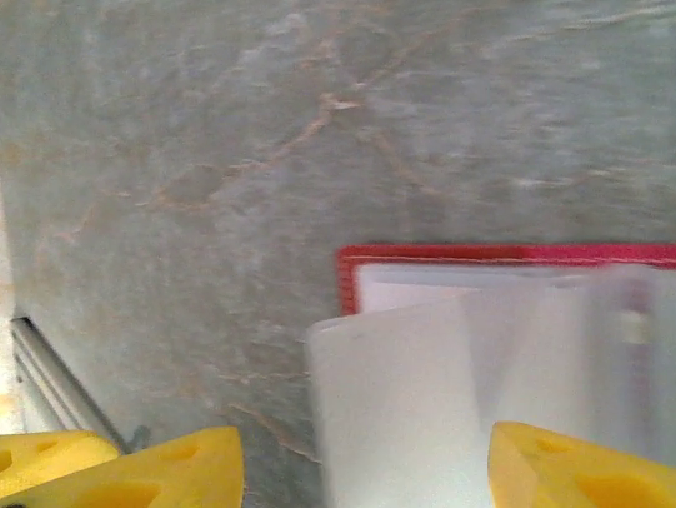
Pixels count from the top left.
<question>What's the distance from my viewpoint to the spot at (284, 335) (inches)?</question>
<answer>7.2 in.</answer>
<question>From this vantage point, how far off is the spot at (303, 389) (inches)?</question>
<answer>7.1 in.</answer>
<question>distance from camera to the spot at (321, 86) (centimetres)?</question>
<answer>14.8 cm.</answer>
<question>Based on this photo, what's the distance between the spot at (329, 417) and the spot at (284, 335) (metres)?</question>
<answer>0.034 m.</answer>
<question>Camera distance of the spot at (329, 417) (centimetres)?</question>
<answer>17.1 cm.</answer>
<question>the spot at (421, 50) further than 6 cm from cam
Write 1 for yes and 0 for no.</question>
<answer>1</answer>
